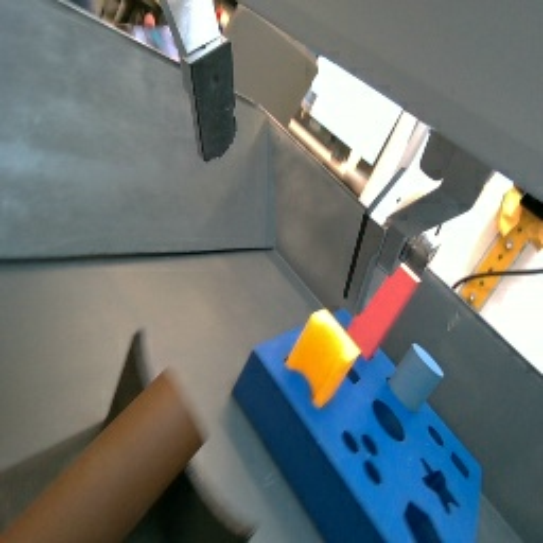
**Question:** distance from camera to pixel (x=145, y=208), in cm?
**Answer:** 41

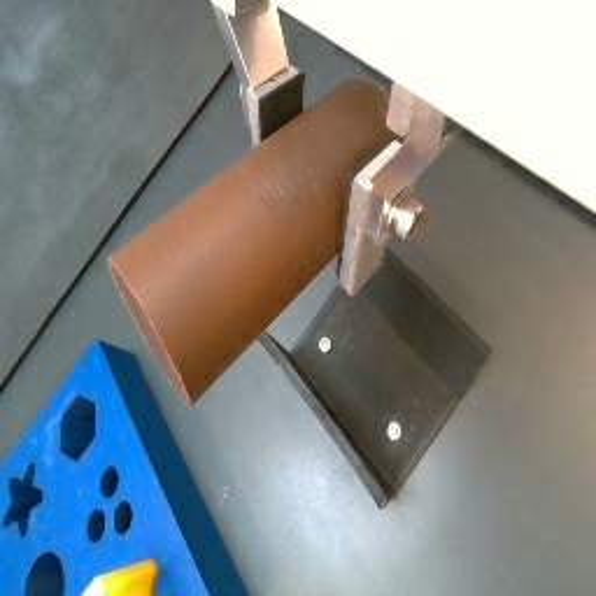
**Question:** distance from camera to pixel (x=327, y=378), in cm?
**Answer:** 30

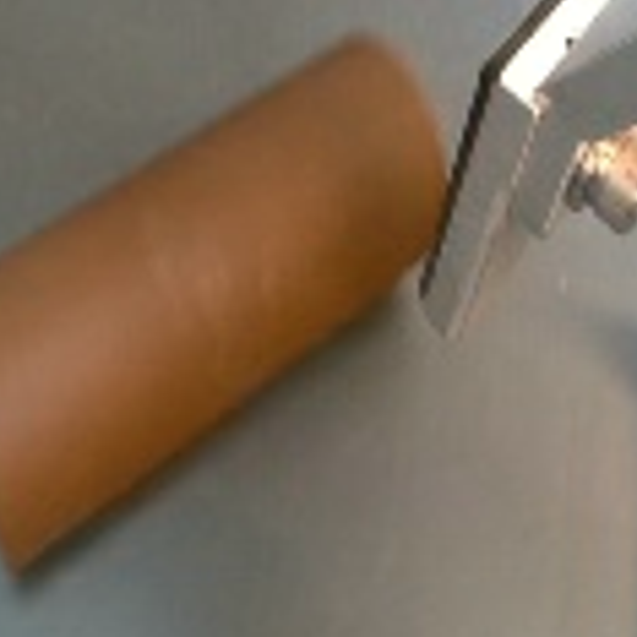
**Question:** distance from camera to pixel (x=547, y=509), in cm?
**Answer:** 18

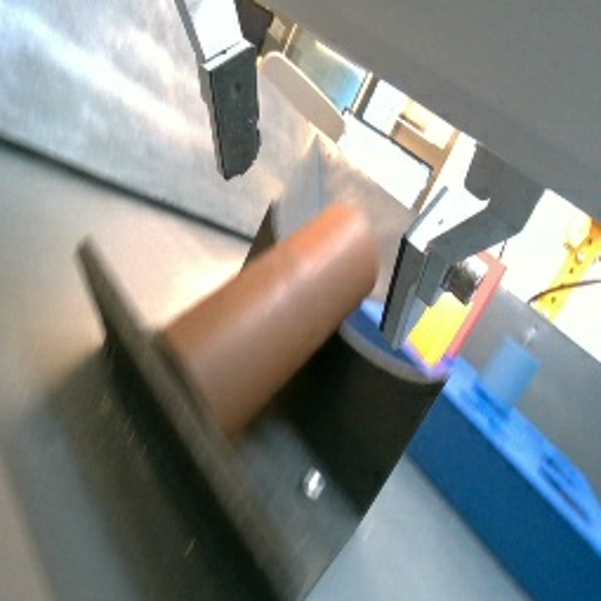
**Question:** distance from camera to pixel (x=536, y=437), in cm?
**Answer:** 39

